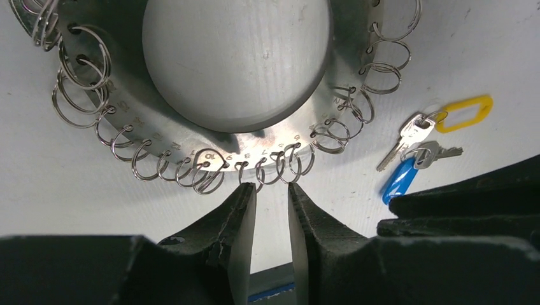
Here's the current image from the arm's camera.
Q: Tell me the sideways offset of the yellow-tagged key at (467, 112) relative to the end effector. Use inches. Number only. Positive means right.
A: 6
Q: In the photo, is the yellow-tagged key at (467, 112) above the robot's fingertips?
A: yes
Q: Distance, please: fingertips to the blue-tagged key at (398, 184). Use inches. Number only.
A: 5
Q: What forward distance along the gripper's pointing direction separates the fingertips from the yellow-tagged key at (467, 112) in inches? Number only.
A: 3
